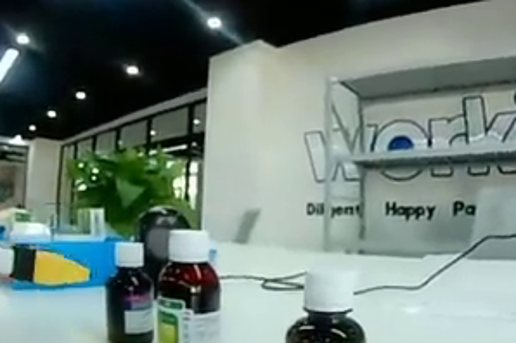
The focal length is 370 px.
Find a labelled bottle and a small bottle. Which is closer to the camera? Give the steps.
Labelled bottle: at (132, 321), depth ≈ 31.1 cm
Small bottle: at (189, 293), depth ≈ 24.7 cm
Comparison: 24.7 < 31.1
Closer: small bottle
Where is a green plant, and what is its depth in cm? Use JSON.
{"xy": [123, 182], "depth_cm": 84.3}
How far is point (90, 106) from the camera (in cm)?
537.5
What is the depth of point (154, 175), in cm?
91.8
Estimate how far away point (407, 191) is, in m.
2.57
